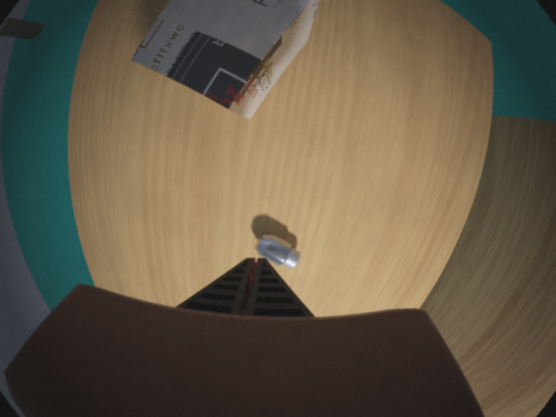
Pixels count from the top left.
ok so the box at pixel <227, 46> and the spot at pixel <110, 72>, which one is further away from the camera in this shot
spot at pixel <110, 72>
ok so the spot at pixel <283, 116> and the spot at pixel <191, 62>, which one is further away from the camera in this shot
spot at pixel <283, 116>
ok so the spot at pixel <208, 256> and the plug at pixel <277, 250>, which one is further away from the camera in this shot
spot at pixel <208, 256>
